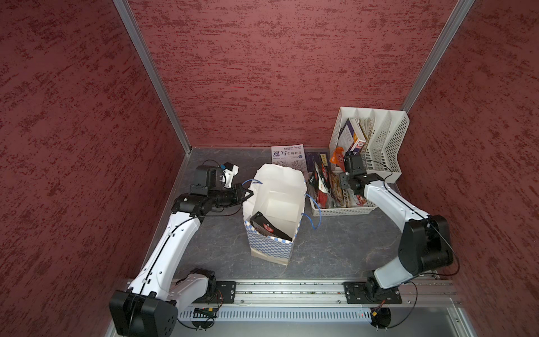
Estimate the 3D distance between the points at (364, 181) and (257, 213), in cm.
37.8
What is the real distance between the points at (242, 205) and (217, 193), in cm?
11.0
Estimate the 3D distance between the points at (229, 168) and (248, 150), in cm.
54.8
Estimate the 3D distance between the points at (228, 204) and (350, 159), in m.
0.445
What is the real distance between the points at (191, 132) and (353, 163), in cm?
91.5
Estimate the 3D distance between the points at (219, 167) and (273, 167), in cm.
20.8
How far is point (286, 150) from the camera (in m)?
1.207
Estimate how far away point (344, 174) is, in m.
0.832
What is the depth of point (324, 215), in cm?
94.0
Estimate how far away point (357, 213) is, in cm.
94.3
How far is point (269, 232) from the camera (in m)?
0.722
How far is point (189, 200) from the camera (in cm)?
52.7
